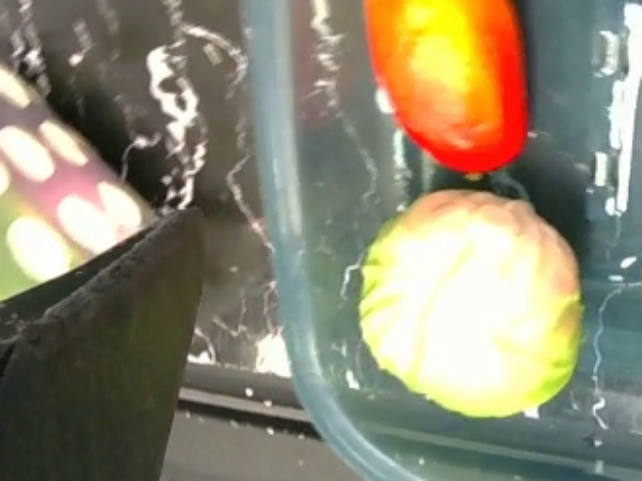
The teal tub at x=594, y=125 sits 202 millimetres from the gripper's fingertips.
